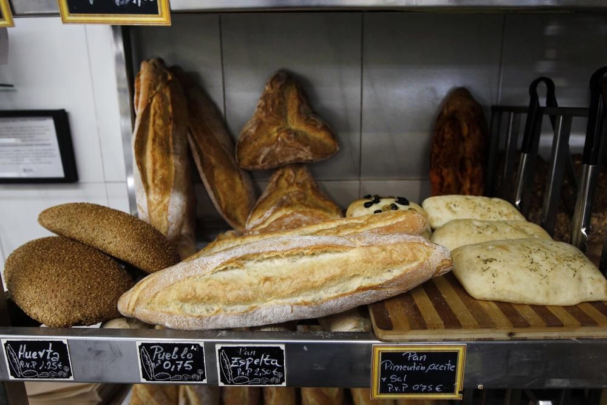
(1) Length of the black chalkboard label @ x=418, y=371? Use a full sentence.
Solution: The object referred to as the black chalkboard label @ x=418, y=371 is roughly 3.7 inches long.
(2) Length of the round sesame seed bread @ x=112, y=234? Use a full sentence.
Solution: The object referred to as the round sesame seed bread @ x=112, y=234 is roughly 7.3 inches long.
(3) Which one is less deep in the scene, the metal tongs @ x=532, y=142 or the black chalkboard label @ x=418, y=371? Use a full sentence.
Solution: Comparing the metal tongs @ x=532, y=142 with the black chalkboard label @ x=418, y=371, the nearer to the camera is the black chalkboard label.
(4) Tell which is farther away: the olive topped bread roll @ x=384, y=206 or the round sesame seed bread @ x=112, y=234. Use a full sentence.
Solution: Of the two, the olive topped bread roll @ x=384, y=206 and the round sesame seed bread @ x=112, y=234, the farther is the olive topped bread roll.
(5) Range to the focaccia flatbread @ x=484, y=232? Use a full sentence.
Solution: The z-distance from the camera to the focaccia flatbread @ x=484, y=232 is 25.4 inches.
